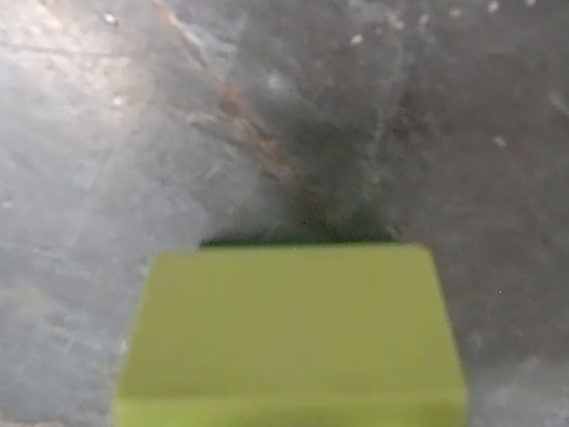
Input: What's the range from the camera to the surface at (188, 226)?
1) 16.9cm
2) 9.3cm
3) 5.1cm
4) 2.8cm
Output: 2
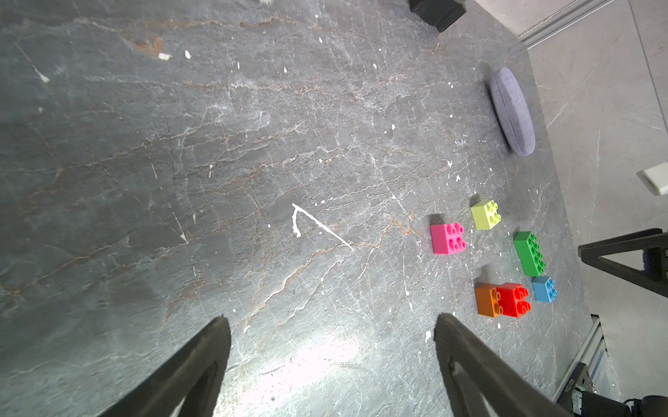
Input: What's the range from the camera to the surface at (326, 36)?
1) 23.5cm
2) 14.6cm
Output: 1
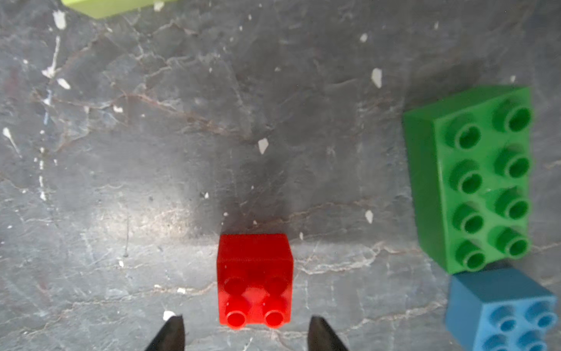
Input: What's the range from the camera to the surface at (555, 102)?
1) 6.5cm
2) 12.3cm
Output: 2
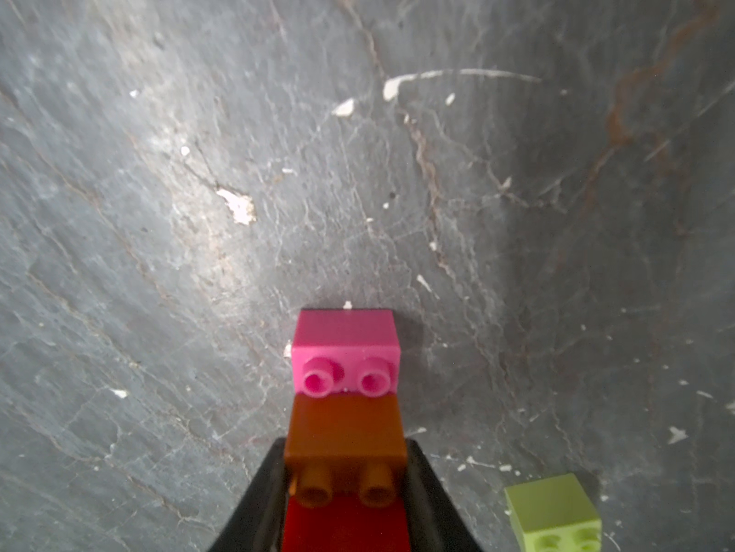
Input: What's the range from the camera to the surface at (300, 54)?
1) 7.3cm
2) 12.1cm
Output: 1
